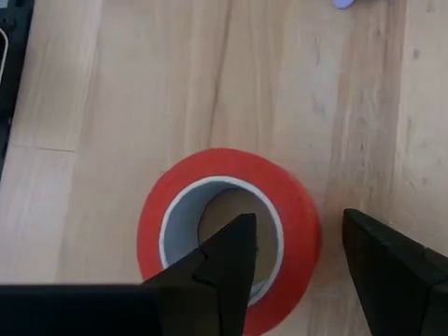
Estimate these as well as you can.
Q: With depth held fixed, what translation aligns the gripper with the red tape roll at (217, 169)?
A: 2.7 centimetres to the left and 2.2 centimetres up in the end effector's frame.
